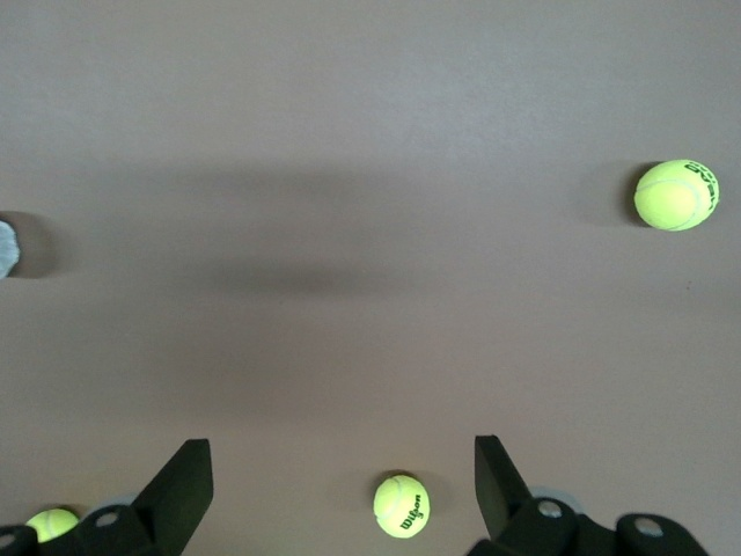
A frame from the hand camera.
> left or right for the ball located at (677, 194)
Right
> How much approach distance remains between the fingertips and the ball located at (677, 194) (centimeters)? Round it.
24cm
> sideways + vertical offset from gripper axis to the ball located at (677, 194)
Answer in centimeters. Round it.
28cm right / 11cm up
